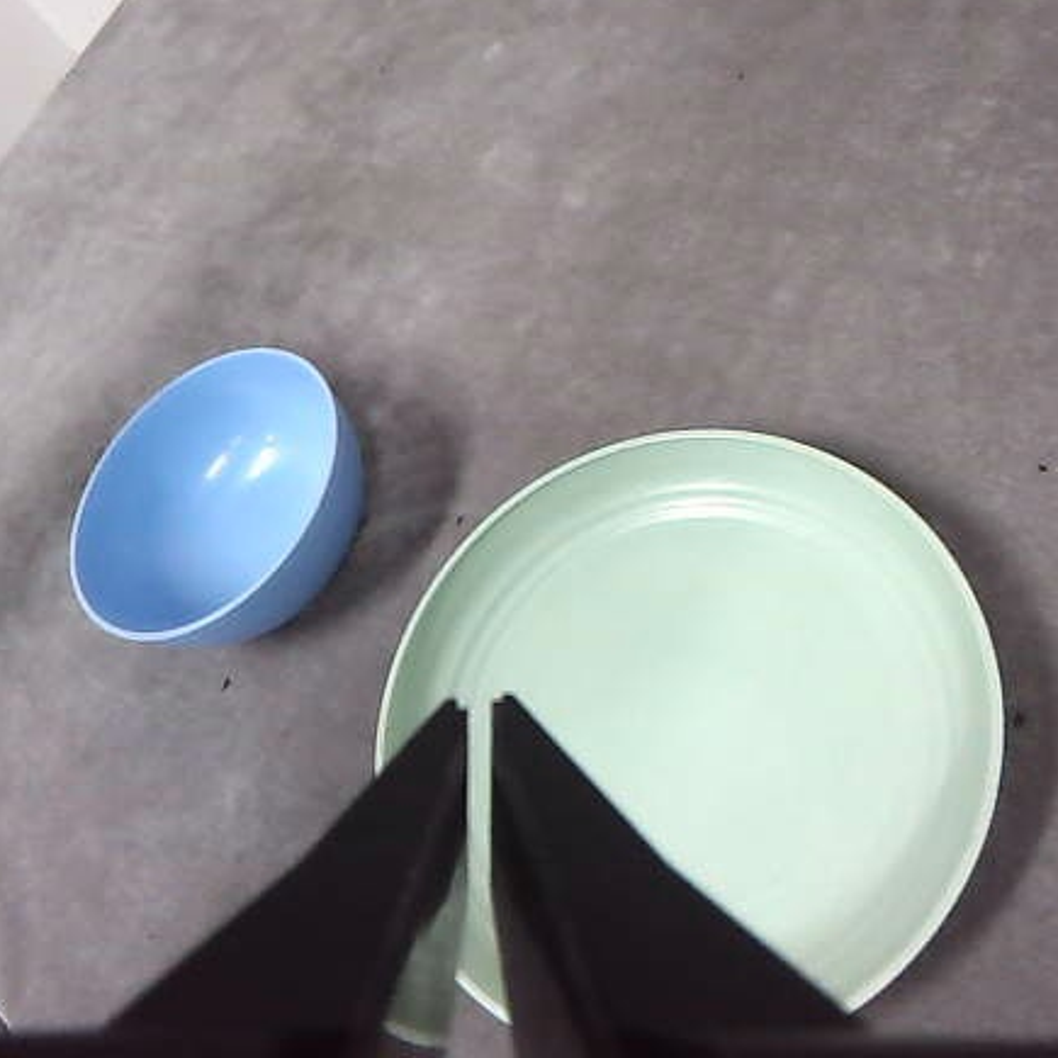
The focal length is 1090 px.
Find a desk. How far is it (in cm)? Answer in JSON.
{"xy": [699, 161], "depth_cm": 48.5}
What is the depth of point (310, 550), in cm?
42.4
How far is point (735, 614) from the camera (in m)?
0.37
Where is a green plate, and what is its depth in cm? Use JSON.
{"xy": [747, 670], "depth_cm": 36.0}
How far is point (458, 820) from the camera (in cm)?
10.3
